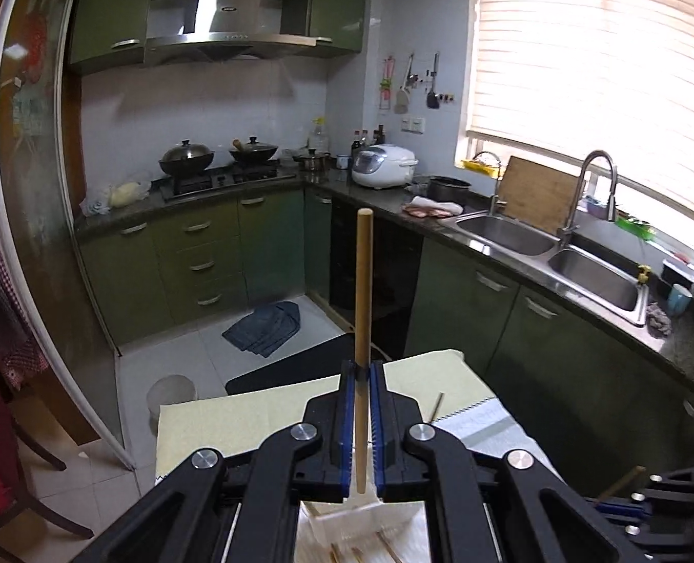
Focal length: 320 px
Quick sanity check: the point at column 596, row 369 more than 0.5 m out from the camera?
Answer:
Yep.
Looking at this photo, is the point at column 285, row 248 farther from the camera than the point at column 558, row 76?
Answer:
Yep.
What depth does the camera see the point at column 225, row 389 at?
Answer:
1.4 m.
What depth would a depth sensor at the camera report for the point at column 180, row 287?
Answer:
1.5 m.
